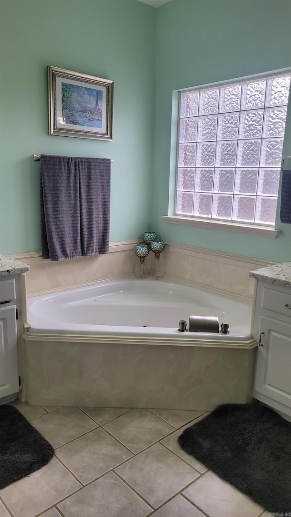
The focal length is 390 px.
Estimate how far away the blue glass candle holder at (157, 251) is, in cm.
343.6
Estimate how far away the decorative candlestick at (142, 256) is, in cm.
343.6
